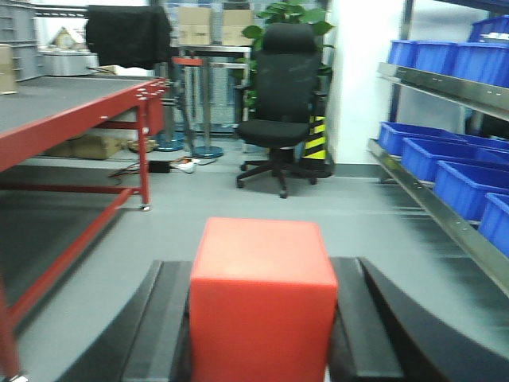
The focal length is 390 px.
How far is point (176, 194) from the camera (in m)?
2.777
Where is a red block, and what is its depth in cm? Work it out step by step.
Position in the image: (264, 292)
Opposite edges: (190, 300), (336, 300)
Apparent size = 336 − 190 = 146 px
Actual size ≈ 3.5 cm
Depth = focal length × actual size / apparent size = 390 × 3.5 / 146 = 9.3 cm
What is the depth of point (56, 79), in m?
2.510
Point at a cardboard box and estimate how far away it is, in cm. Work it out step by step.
Position in the image: (195, 19)
Opposite edges: (179, 25), (211, 25)
Apparent size = 211 − 179 = 32 px
Actual size ≈ 27.7 cm
Depth = focal length × actual size / apparent size = 390 × 27.7 / 32 = 337.6 cm
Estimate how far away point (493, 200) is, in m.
1.496
